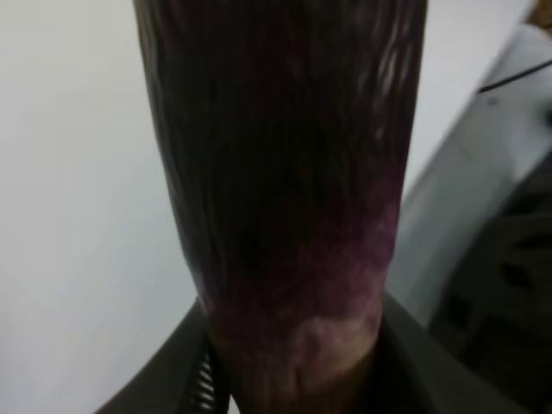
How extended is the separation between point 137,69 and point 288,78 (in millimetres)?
249

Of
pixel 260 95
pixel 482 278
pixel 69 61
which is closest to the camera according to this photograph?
pixel 260 95

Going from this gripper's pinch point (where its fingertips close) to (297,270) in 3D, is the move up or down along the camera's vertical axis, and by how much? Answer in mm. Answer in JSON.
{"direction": "up", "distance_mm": 19}

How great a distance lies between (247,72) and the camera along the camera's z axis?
63 mm

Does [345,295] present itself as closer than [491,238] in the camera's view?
Yes

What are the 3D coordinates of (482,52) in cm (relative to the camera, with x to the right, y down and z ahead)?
(13.6, -10.4, 35.4)

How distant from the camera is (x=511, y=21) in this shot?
1.175 ft

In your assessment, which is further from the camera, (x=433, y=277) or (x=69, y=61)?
(x=433, y=277)

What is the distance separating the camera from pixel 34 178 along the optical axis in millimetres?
285

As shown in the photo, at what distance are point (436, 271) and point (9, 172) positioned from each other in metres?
0.365

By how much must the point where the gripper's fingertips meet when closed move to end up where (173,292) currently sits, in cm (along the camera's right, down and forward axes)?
(-6.7, 2.3, 19.9)

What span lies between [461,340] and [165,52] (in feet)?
1.303

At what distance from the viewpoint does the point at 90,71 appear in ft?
0.933

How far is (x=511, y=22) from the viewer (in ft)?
1.176

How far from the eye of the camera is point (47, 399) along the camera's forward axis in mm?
306

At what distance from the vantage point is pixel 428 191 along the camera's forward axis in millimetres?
474

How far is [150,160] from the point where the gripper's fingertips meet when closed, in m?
0.205

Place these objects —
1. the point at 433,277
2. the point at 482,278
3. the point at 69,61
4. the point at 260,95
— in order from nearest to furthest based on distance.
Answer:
1. the point at 260,95
2. the point at 69,61
3. the point at 482,278
4. the point at 433,277

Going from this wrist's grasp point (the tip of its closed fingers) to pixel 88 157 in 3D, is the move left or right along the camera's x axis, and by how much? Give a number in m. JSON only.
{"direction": "left", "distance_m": 0.108}

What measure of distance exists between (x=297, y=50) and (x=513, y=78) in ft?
1.602

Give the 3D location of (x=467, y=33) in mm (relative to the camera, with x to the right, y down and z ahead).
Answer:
(124, -114, 347)

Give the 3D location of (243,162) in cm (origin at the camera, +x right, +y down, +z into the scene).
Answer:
(-0.5, -0.6, 7.0)

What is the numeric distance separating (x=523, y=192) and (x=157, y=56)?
458 mm

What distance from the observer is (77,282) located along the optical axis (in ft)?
0.987

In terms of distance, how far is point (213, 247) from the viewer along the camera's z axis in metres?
0.078

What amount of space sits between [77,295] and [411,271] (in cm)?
29.8

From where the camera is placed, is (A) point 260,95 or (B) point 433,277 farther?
(B) point 433,277
